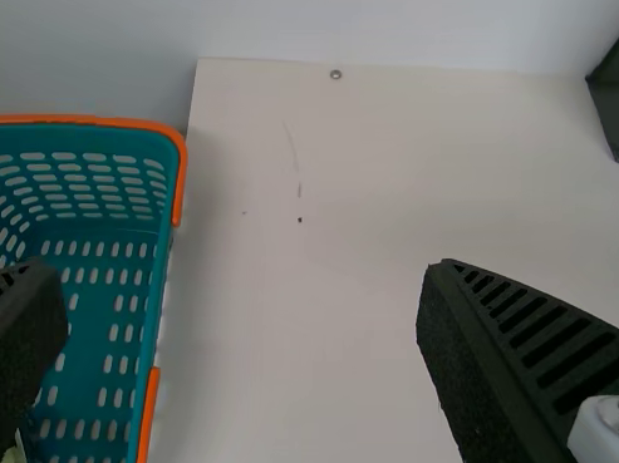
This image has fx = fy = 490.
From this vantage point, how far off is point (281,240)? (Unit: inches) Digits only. 19.3
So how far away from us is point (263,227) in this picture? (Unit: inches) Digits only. 19.5
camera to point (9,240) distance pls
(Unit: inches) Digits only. 22.3
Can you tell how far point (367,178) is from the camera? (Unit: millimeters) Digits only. 531
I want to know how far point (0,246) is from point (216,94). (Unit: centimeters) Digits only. 31.2
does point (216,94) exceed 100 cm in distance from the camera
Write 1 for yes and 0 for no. 0
